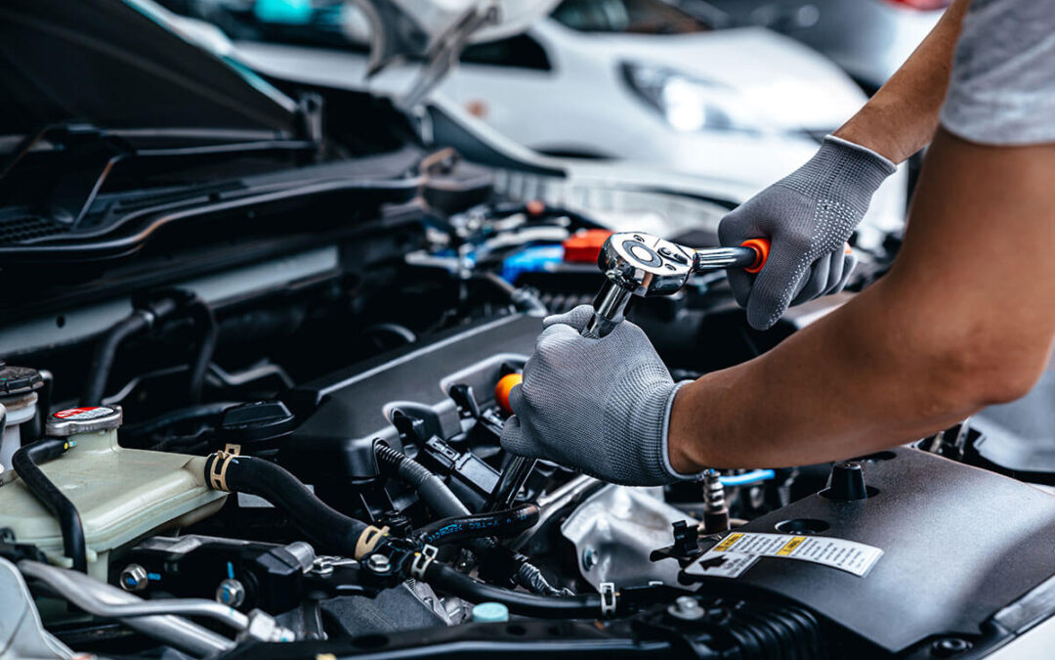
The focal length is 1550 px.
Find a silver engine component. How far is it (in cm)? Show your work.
Position in the image: (622, 536)
Edge pixels: (561, 530), (691, 522)
Apparent size = √((691 - 561)² + (530 - 522)²) = 130 px
Actual size ≈ 12.3 cm
Distance from the camera = focal length · actual size / apparent size = 1550 · 12.3 / 130 = 146.7 cm
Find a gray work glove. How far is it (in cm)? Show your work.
Position in the image: (595, 403)
Edge pixels: (536, 350), (680, 478)
Apparent size = √((680 - 536)² + (478 - 350)²) = 193 px
Actual size ≈ 14.9 cm
Distance from the camera = focal length · actual size / apparent size = 1550 · 14.9 / 193 = 119.7 cm
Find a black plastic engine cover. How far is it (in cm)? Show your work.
Position in the image: (404, 390)
Edge pixels: (279, 458), (541, 325)
Apparent size = √((541 - 279)² + (458 - 325)²) = 294 px
Actual size ≈ 26.4 cm
Distance from the camera = focal length · actual size / apparent size = 1550 · 26.4 / 294 = 139.2 cm
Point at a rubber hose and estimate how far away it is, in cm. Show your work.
Position in the image: (513, 597)
Edge pixels: (424, 577), (599, 615)
Apparent size = √((599 - 424)² + (615 - 577)²) = 179 px
Actual size ≈ 13.6 cm
Distance from the camera = focal length · actual size / apparent size = 1550 · 13.6 / 179 = 117.8 cm
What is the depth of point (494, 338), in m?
1.531
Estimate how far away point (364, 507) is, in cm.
131.3
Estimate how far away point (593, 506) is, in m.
1.475
